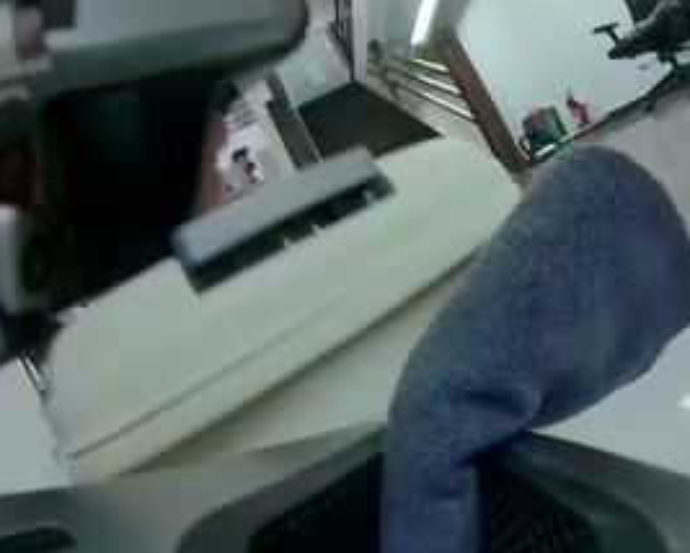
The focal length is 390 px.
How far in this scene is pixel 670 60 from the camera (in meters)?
1.605

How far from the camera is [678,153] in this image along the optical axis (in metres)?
0.835

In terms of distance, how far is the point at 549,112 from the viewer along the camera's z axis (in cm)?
305.8

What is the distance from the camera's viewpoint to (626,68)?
2.348 m

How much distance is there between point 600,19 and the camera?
230.7cm

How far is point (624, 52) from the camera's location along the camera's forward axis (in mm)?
1713

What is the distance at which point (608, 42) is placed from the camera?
7.801 ft

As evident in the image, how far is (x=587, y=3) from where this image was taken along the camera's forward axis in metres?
2.337

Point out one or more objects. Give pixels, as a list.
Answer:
- bin lid [285,308]
- cloth [541,298]
